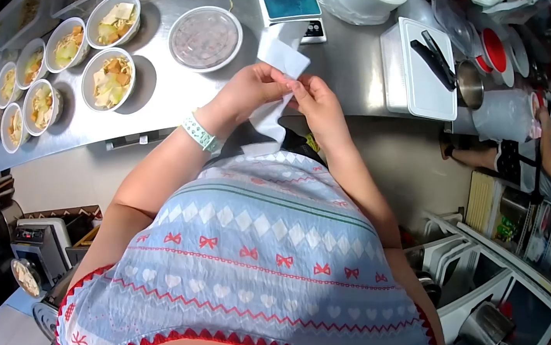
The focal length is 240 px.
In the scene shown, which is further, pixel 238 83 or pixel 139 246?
pixel 238 83

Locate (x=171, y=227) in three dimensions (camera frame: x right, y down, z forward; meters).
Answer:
(-0.102, 0.053, 0.213)

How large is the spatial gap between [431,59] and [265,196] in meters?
0.56

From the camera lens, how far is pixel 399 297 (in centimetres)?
20.0

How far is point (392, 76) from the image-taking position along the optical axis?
57.8 centimetres

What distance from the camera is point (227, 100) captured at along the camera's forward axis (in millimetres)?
320

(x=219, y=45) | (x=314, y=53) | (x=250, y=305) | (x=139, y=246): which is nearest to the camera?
(x=250, y=305)

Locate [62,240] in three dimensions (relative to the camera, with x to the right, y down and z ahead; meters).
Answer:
(-1.274, 0.382, 0.957)

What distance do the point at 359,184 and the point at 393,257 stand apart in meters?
0.13

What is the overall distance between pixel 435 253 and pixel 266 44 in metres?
1.39

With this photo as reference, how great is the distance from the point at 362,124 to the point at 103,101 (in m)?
1.33

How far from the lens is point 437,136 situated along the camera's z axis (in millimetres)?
1554

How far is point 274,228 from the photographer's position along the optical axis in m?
0.23

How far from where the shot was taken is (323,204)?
0.903ft

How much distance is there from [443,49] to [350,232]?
1.878 feet

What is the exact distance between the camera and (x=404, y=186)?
5.304 ft

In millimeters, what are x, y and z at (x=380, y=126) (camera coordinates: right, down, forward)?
(677, -302, 1416)

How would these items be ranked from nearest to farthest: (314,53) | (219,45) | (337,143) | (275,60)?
(275,60), (337,143), (219,45), (314,53)

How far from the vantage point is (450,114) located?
1.661 ft

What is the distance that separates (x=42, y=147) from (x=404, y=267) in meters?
1.00

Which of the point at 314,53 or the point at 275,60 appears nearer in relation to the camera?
the point at 275,60

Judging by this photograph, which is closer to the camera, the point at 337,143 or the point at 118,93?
the point at 337,143

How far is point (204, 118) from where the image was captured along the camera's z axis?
0.32 m
